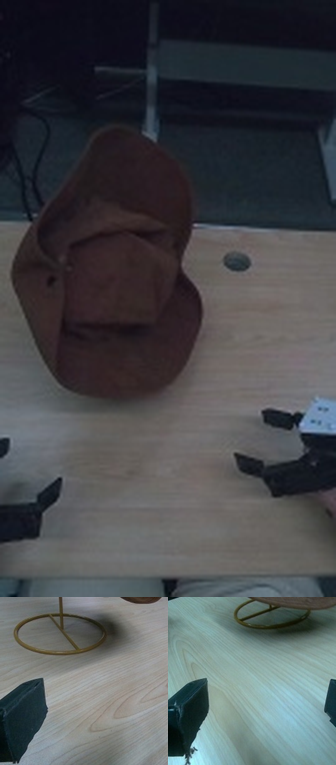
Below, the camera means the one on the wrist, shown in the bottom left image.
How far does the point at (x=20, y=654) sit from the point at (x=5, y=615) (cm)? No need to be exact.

I get 16 centimetres.

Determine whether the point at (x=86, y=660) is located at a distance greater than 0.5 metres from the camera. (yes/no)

No

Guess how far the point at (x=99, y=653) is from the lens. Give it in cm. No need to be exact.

Its depth is about 24 centimetres.

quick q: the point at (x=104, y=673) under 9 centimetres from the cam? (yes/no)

No

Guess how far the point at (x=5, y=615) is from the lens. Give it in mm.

331 millimetres or so.

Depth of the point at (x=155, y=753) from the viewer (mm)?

Estimated at 124 millimetres.

